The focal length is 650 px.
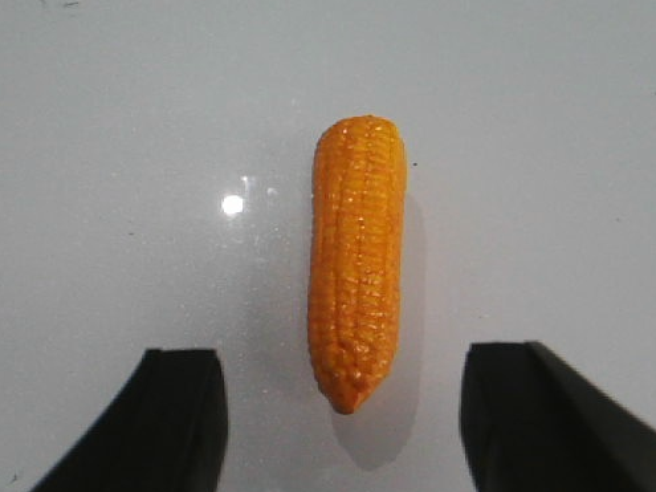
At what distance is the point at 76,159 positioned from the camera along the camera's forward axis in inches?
13.80

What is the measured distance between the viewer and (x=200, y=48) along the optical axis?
0.383m

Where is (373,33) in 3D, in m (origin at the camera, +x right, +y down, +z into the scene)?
(0.027, -0.125, 0.381)

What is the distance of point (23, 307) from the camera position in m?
0.313

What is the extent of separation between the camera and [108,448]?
86mm

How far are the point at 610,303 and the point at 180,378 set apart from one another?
0.812ft

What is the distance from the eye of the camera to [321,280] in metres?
0.272

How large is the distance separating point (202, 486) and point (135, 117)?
0.987 ft

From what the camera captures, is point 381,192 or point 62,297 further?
point 62,297

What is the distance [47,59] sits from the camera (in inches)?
15.17

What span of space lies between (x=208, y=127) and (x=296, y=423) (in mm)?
167

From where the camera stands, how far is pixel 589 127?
34.2cm

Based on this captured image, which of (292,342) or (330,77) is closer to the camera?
(292,342)

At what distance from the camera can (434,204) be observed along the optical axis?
32.5 cm

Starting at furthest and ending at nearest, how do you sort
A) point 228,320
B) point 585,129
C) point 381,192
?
point 585,129, point 228,320, point 381,192

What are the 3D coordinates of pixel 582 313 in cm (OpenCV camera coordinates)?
(11.4, 3.0, 29.6)

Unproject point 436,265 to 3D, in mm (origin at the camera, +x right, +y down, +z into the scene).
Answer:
(52, 9, 311)

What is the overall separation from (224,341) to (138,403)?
0.206 metres

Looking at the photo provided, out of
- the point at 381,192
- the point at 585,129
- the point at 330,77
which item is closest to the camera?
the point at 381,192

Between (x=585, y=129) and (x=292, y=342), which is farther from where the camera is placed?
(x=585, y=129)

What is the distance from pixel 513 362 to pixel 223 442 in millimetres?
49

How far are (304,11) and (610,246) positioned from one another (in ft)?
0.725

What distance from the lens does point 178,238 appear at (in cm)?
32.5
